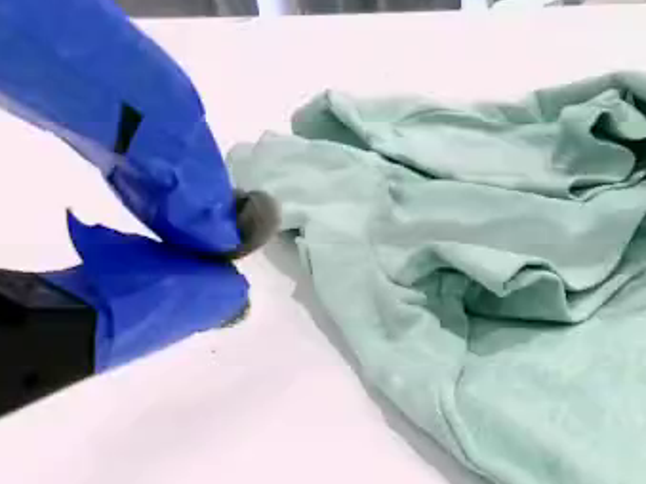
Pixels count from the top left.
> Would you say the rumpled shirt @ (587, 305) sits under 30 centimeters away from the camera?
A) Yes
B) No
A
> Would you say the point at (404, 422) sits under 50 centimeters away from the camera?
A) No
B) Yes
B
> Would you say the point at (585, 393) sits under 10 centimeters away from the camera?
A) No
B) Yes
A
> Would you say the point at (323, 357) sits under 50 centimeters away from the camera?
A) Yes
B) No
A
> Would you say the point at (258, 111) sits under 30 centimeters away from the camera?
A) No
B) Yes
A
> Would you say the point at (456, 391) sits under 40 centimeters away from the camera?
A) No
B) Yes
B
